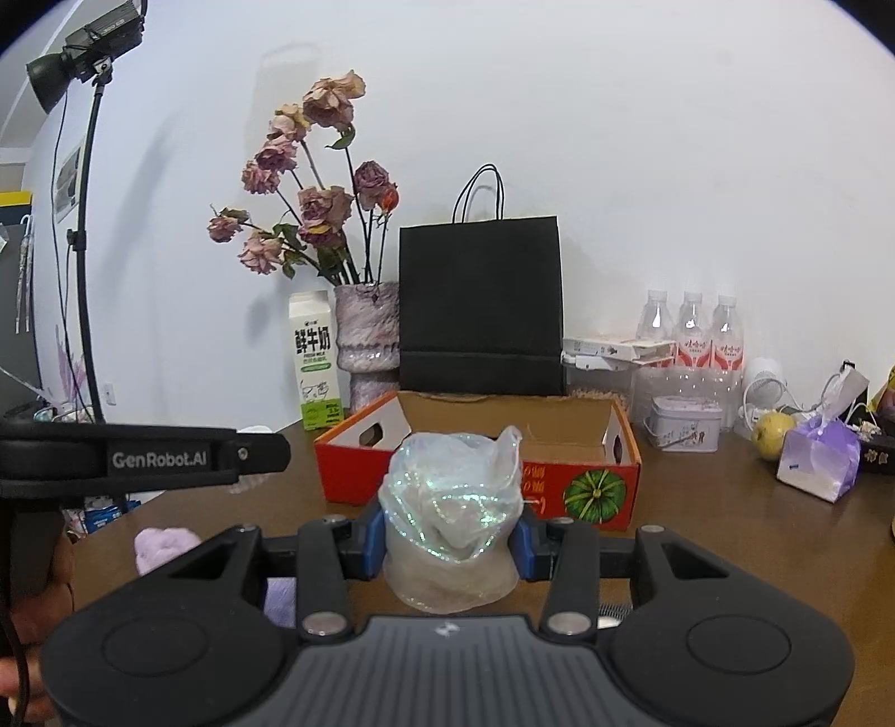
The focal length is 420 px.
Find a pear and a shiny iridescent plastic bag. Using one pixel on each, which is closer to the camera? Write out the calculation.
Pear: at (771, 433), depth: about 43.7 cm
Shiny iridescent plastic bag: at (453, 517), depth: about 10.9 cm
Comparison: 10.9 < 43.7
Answer: shiny iridescent plastic bag
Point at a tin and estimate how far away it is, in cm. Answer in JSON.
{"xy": [682, 428], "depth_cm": 51.9}
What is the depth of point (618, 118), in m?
0.538
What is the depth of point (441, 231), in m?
0.591
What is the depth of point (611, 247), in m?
0.612
